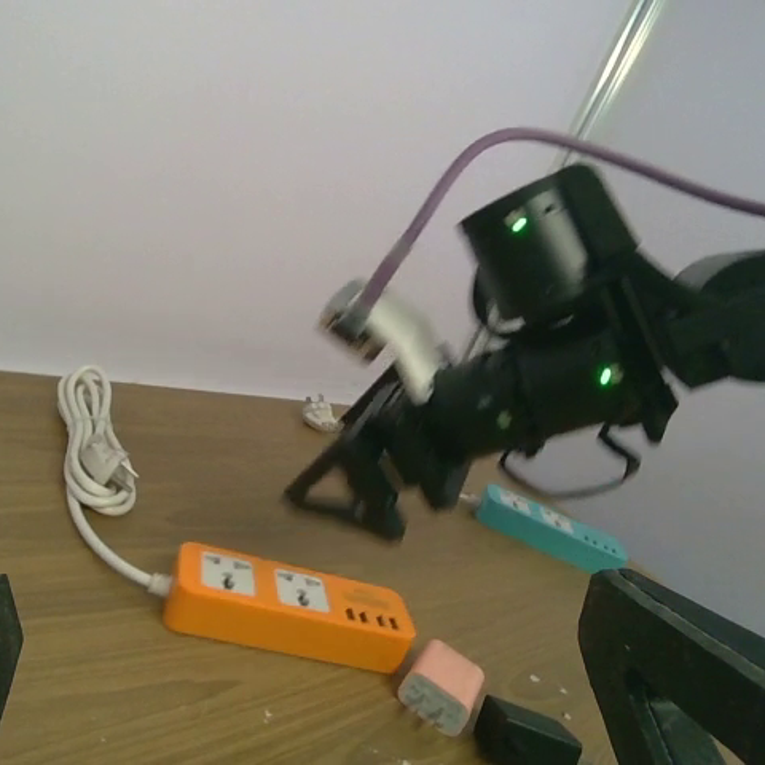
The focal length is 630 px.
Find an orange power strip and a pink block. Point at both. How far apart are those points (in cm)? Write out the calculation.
Orange power strip: at (241, 598), depth ≈ 37.0 cm
Pink block: at (443, 684), depth ≈ 37.5 cm
Gap in the image plane ≈ 13.3 cm
Depth gap = 37.5 - 37.0 = 0.5 cm
Straight-line distance = sqrt(gap in the image plane^2 + depth gap^2) = sqrt(13.3^2 + 0.5^2) = 13.3 cm
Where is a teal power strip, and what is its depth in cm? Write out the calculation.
Location: (510, 513)
Opposite edges: (481, 501), (624, 564)
Apparent span = sqrt((624 - 481)^2 + (564 - 501)^2) = 156 px
Physical span ≈ 16.1 cm
Distance = focal length * physical span / apparent span = 630 * 16.1 / 156 = 65.0 cm
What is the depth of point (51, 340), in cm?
61.8
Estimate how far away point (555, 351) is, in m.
0.306
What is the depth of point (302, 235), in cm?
72.2
